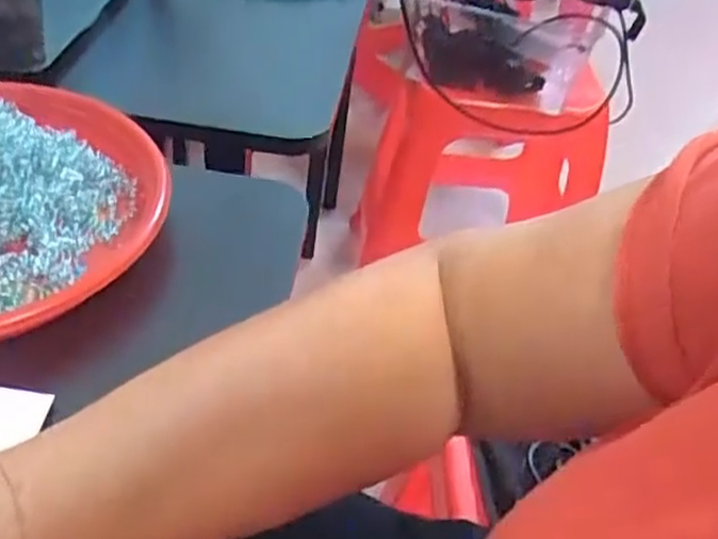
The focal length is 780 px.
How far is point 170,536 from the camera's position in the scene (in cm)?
27.2

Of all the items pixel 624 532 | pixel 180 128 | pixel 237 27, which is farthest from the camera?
pixel 237 27

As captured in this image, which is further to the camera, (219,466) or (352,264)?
(352,264)

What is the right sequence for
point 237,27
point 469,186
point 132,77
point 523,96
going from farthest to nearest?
1. point 469,186
2. point 523,96
3. point 132,77
4. point 237,27

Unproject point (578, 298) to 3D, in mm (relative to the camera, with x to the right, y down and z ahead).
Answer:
(81, 10, 299)

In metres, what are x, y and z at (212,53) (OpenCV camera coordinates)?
(-0.171, -0.252, 0.882)

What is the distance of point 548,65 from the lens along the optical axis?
1270 mm

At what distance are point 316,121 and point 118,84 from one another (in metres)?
0.292

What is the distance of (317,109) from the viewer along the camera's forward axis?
1.065 m

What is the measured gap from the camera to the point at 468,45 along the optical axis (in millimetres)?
1178

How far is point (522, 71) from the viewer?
49.30 inches

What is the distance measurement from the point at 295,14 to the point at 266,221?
0.366m

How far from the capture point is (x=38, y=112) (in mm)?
494

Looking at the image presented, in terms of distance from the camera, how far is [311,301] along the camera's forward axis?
327 millimetres

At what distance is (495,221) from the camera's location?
1.684m

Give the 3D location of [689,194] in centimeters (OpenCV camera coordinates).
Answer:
(10.7, -2.5, 26.4)

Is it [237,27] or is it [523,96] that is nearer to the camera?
[237,27]

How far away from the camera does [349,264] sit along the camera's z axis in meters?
1.628

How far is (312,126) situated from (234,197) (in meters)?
0.622

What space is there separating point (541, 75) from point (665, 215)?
41.69 inches

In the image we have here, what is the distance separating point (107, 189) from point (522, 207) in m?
1.306

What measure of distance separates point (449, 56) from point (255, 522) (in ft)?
3.230
